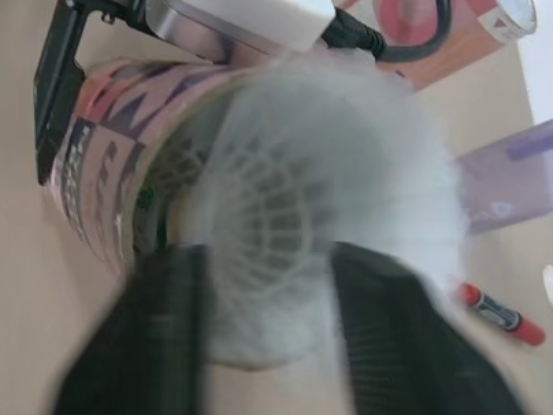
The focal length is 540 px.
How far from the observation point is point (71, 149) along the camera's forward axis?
0.507 feet

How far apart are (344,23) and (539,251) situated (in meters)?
0.496

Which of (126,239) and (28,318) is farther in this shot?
(28,318)

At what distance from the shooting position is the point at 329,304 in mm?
121

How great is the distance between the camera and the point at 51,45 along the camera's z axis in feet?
0.586

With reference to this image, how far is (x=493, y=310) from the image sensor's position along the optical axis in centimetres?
45.2

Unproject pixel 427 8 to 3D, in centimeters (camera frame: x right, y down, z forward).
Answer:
(7.3, -9.7, 27.2)

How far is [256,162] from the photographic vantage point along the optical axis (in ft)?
0.418

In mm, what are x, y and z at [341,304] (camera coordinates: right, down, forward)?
(11, 17, 97)

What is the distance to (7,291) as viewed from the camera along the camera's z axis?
0.643 feet

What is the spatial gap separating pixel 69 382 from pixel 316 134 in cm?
8.1

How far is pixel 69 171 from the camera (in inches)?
6.16

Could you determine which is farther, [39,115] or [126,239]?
[39,115]

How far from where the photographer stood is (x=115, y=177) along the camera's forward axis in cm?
12.2

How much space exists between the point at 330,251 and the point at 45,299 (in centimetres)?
14.3

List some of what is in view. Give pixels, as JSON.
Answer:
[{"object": "shuttlecock", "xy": [319, 182]}]
